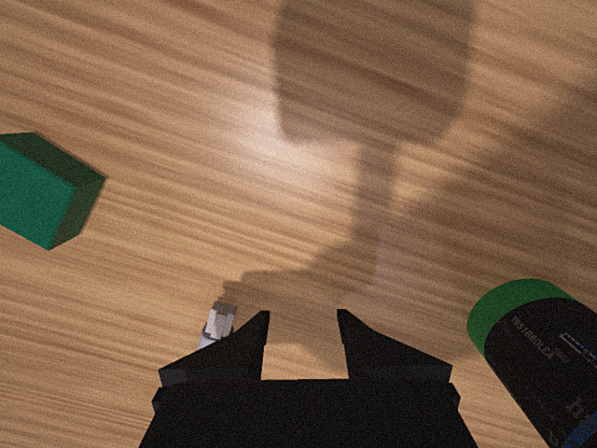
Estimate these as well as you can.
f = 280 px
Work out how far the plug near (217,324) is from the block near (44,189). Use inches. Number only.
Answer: 3.5
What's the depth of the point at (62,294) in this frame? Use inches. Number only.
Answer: 5.6
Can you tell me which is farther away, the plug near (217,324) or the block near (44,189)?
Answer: plug
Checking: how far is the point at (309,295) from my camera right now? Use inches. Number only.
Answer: 5.5
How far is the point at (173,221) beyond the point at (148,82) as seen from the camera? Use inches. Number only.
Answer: 0.8
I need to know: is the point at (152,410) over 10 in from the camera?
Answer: no
